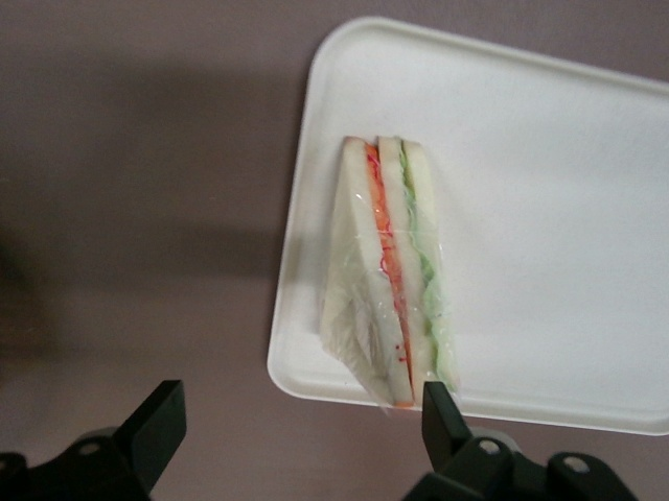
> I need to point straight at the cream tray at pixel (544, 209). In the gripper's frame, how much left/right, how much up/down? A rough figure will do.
15 cm to the right; 6 cm up
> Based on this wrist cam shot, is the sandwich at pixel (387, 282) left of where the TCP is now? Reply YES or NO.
NO
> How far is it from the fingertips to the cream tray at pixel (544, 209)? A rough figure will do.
~20 cm
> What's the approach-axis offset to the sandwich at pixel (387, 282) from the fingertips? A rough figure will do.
~5 cm
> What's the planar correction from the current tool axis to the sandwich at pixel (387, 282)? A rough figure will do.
4 cm to the right; 3 cm up
